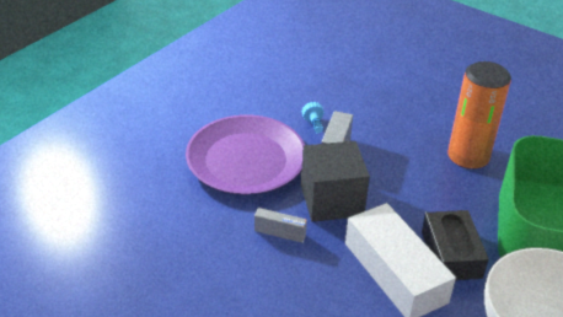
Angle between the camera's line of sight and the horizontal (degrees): 41
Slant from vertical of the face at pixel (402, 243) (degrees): 90
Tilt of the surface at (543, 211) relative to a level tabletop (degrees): 0
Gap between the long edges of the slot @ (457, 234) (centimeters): 2.5
